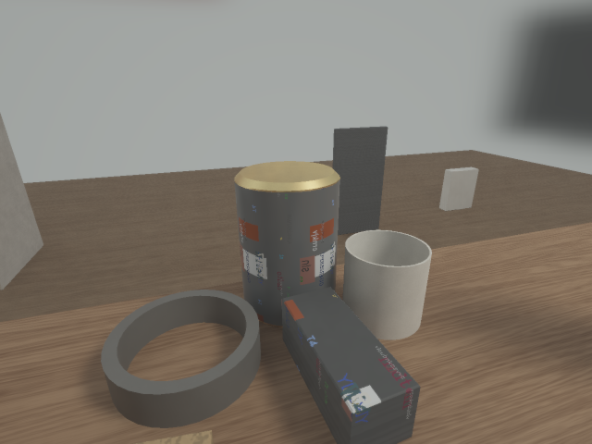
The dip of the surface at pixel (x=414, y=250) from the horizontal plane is 90 deg.
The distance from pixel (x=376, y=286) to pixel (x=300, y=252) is 55 millimetres.
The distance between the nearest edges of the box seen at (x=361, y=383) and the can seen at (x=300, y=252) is 4 millimetres.
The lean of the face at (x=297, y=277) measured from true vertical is 0 deg.
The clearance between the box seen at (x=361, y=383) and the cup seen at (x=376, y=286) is 15 millimetres.
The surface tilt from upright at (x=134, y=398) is 0 deg.
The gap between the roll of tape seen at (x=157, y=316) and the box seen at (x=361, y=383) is 17 millimetres.
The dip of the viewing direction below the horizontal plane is 22 deg.
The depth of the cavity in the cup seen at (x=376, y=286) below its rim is 49 millimetres.
